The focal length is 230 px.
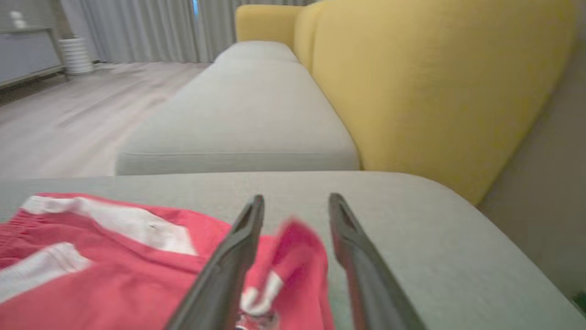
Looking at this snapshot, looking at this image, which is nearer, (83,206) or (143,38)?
(83,206)

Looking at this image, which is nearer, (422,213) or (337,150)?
(422,213)

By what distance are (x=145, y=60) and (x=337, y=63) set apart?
10.777 feet

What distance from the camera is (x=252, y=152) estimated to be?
0.484 meters

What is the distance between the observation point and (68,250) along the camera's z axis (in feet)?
0.599

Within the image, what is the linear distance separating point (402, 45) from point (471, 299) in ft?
1.371

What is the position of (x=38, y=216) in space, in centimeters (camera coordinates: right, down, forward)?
(-24.7, 3.2, 20.7)

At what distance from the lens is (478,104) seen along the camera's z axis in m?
0.400

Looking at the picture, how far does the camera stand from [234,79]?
0.840 metres

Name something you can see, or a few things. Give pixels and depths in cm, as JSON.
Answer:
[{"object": "yellow backrest", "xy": [435, 83], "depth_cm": 38.3}, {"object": "red garment", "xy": [114, 256], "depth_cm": 19.3}]

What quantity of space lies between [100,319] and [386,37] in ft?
1.957

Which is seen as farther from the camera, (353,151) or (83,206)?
(353,151)

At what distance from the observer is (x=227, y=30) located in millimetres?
2881

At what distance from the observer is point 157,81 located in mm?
2194

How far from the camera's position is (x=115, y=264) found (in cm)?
18.4

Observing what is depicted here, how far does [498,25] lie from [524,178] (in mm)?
327

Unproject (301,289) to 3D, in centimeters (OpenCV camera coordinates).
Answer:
(0.6, 7.8, 16.6)

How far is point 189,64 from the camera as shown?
113.66 inches
